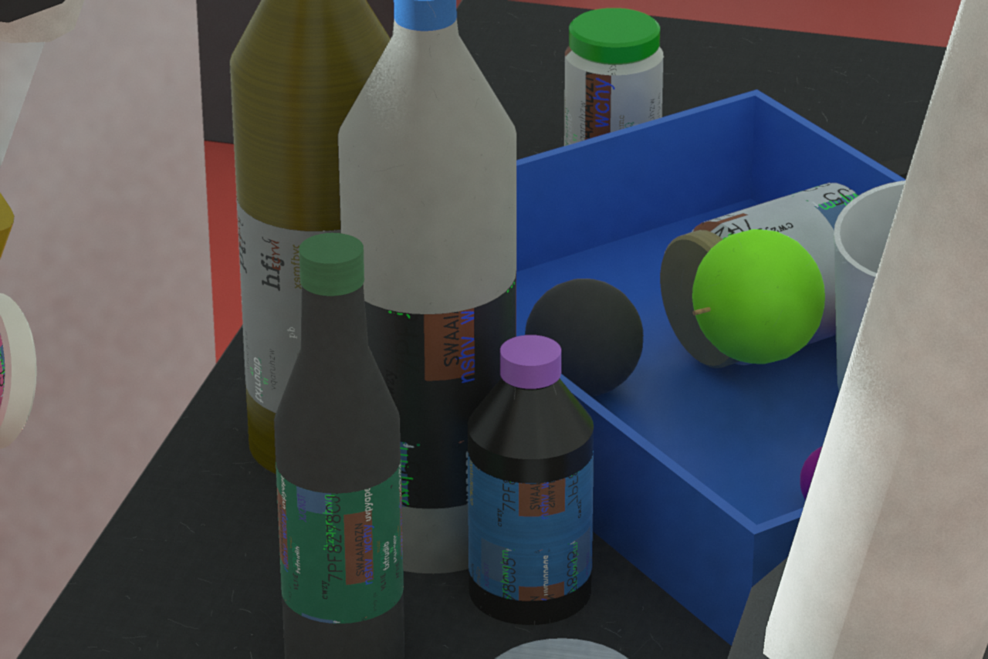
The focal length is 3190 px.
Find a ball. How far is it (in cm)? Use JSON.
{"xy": [590, 332], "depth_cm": 176.3}
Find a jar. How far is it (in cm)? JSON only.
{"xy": [611, 72], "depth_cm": 199.9}
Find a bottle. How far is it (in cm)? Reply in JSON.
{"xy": [530, 491], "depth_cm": 157.6}
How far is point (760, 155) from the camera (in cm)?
199.1
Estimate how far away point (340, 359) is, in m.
1.492
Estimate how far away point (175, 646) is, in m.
1.602
